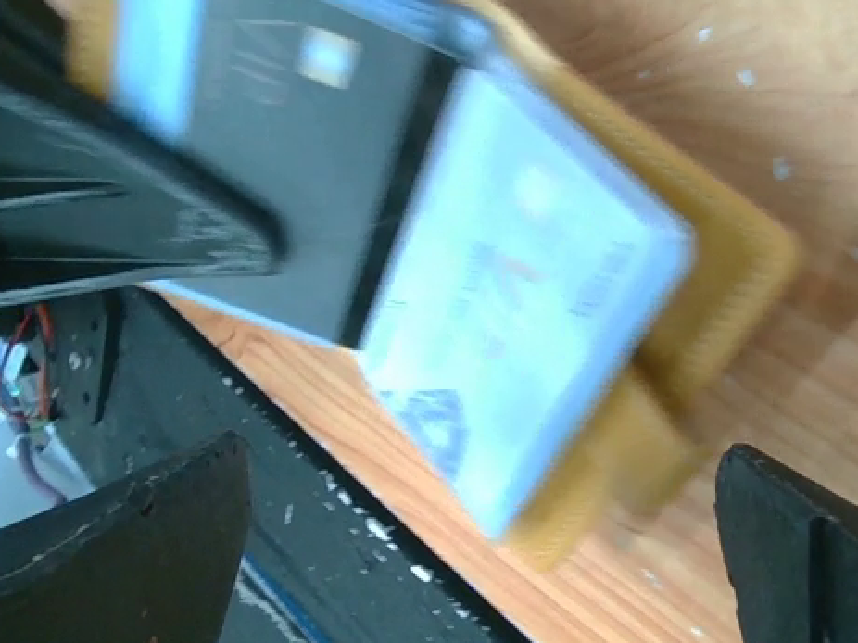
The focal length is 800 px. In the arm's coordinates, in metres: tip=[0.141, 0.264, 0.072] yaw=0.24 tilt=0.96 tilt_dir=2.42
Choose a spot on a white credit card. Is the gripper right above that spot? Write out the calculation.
White credit card: pixel (540, 262)
Where the gripper would land: (530, 436)
Offset right in the picture ≈ 0.005 m
Offset up in the picture ≈ 0.035 m
Picture right, in the arm's axes = (cos(yaw), sin(yaw)) = (cos(0.24), sin(0.24)) = (0.971, 0.238)
Picture up, in the arm's axes = (-sin(yaw), cos(yaw)) = (-0.238, 0.971)
Move = offset right × picture right + offset up × picture up = 0.005 × (0.971, 0.238) + 0.035 × (-0.238, 0.971) = (-0.003, 0.035) m
Goal = tip + move = (0.141, 0.264) + (-0.003, 0.035) = (0.138, 0.299) m
Length of the move = √((-0.003)² + 0.035²) = 0.035 m
Lined up (within 0.02 m)? 0.035 ≥ 0.02, so no
